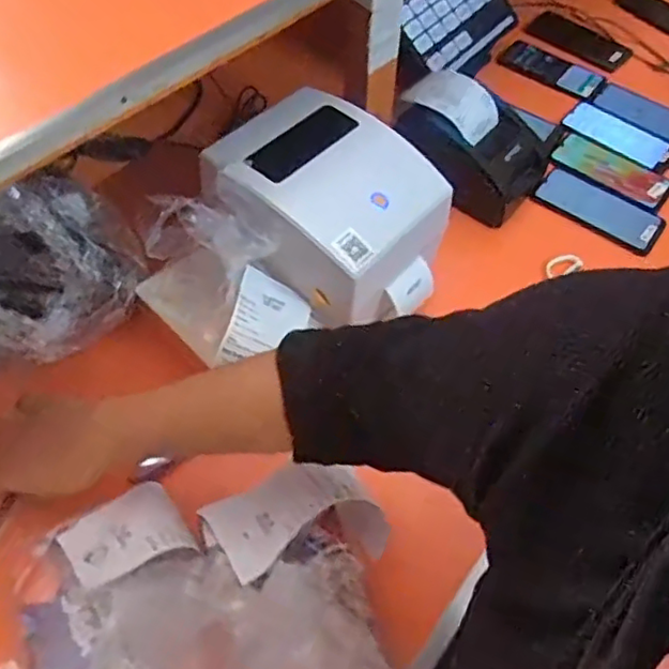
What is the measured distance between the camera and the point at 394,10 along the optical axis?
68.6cm

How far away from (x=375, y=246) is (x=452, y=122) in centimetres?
28.1

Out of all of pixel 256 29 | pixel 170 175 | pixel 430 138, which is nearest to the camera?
pixel 256 29

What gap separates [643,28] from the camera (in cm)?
112.4

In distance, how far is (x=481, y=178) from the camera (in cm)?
82.4

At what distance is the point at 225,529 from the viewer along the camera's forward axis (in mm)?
557

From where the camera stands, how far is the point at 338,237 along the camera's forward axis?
61.8 centimetres

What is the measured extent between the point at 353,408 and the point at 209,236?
0.258 metres

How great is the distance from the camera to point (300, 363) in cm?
47.0

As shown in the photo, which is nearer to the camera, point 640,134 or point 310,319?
point 310,319

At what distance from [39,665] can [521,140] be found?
2.466 ft

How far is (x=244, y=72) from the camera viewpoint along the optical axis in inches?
36.73

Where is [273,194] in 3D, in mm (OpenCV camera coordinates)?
(-58, -135, 627)

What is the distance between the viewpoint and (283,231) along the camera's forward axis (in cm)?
63.8

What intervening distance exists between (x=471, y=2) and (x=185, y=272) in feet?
2.241

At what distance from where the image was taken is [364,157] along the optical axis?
659 mm

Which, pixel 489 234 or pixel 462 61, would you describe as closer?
pixel 489 234

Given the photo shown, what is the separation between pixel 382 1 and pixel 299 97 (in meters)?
0.136

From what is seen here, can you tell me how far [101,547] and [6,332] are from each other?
210 millimetres

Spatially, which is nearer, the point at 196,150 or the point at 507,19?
the point at 196,150

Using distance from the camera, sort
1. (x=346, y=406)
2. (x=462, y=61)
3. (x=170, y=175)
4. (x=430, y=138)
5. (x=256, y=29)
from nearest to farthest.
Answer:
(x=346, y=406), (x=256, y=29), (x=430, y=138), (x=170, y=175), (x=462, y=61)

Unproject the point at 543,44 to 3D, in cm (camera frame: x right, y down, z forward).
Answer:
(36.4, -50.6, 109.6)

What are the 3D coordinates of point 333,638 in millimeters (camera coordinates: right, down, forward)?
(0, 216, 496)
